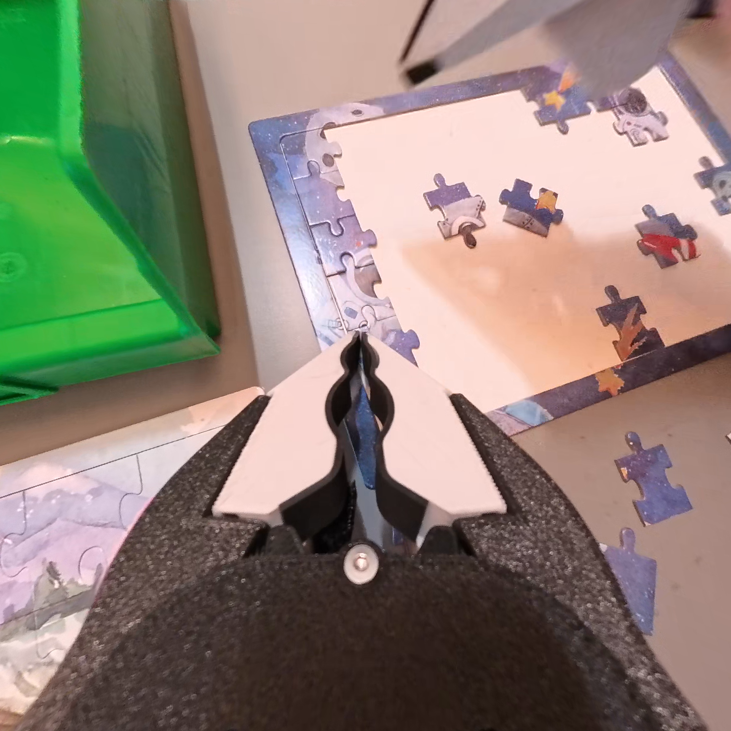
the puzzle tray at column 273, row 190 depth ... 17.3 centimetres
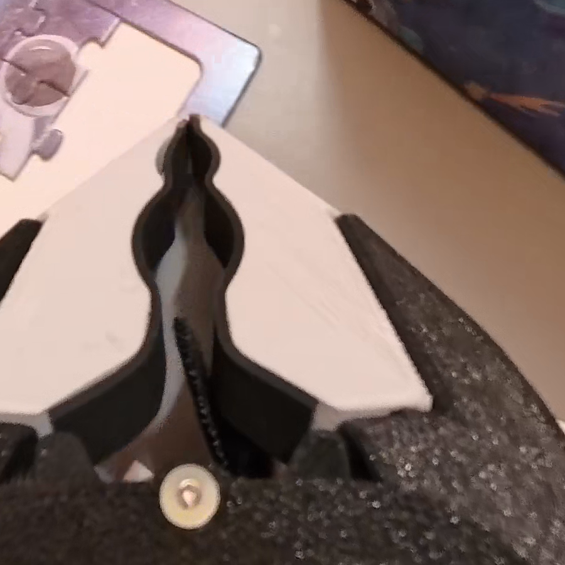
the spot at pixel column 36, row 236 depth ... 8.5 centimetres
